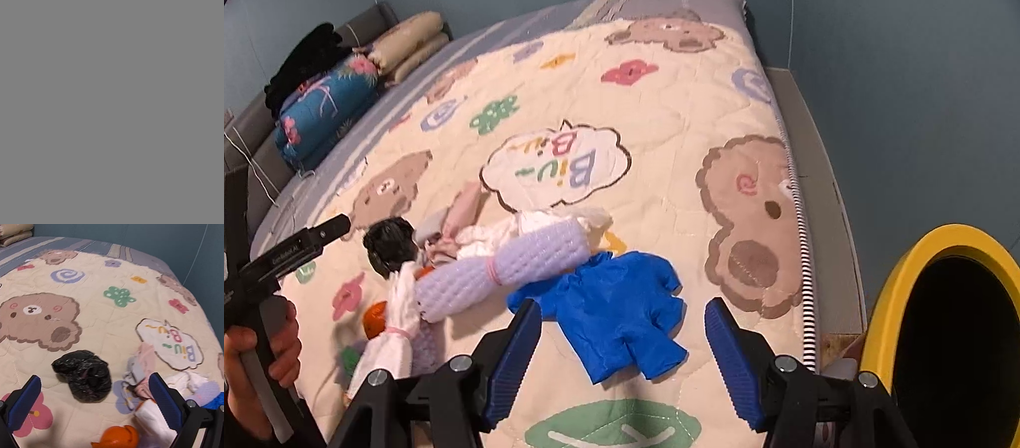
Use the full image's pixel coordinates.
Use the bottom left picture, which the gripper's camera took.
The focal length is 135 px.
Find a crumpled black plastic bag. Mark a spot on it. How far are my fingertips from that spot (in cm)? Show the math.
Where the fingertips would meet: pixel (94, 372), depth: about 13.1 cm
Crumpled black plastic bag: pixel (83, 375), depth: about 17.3 cm
Ahead = object depth - fingertip depth = 17.3 - 13.1 = 4.2 cm
Right of the fingertips: about -1.4 cm
Down from the fingertips: about 1.5 cm
Distance = sqrt(ahead^2 + right^2 + down^2) = sqrt(4.2^2 + (-1.4)^2 + 1.5^2) = 4.7 cm
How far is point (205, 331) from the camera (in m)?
0.342
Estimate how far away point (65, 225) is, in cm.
121.6
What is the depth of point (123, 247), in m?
1.208
